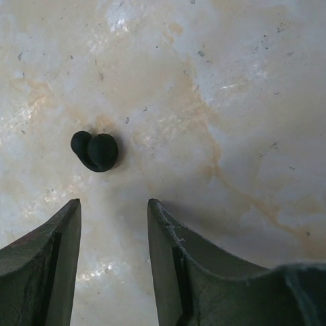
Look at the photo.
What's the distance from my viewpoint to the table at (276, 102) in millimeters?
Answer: Depth: 122 millimetres.
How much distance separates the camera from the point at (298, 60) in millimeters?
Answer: Around 116 millimetres.
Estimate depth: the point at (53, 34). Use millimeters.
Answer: I'd say 156 millimetres.
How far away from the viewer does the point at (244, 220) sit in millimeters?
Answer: It's about 136 millimetres away.
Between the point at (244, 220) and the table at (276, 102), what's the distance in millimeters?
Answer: My estimate is 52 millimetres.
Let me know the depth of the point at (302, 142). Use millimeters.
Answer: Estimated at 121 millimetres.
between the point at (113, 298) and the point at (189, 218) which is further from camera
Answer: I think the point at (113, 298).
